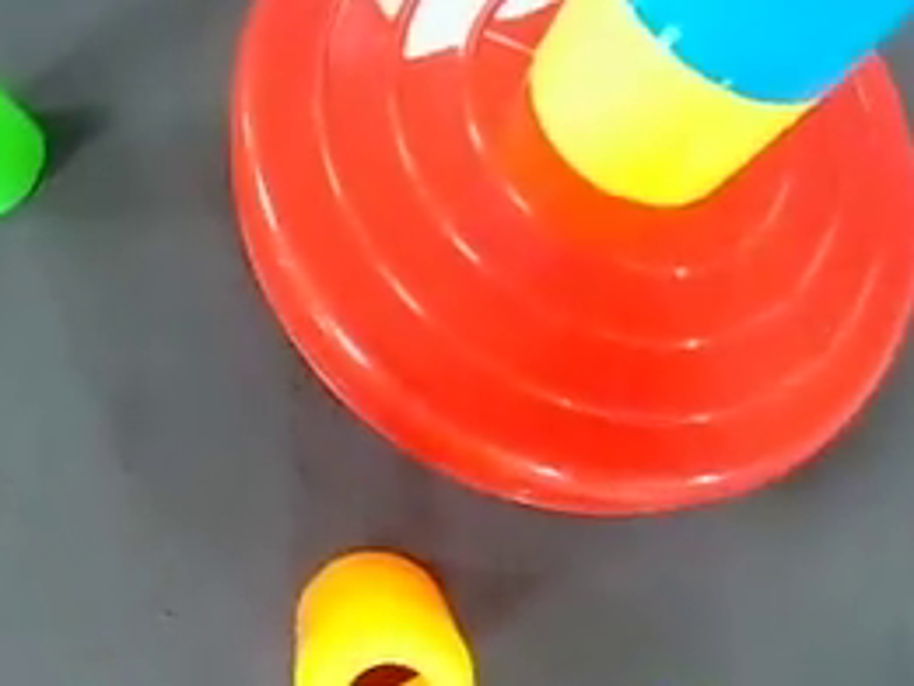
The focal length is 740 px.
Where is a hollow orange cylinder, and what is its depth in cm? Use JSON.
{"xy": [400, 659], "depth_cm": 10.1}
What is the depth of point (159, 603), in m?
0.152
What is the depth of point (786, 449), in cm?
13.8
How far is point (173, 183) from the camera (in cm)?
15.2
